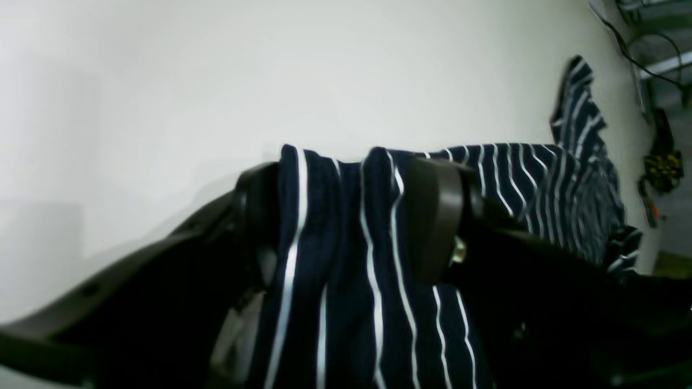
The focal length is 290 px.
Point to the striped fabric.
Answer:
(346, 303)

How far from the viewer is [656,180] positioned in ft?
2.970
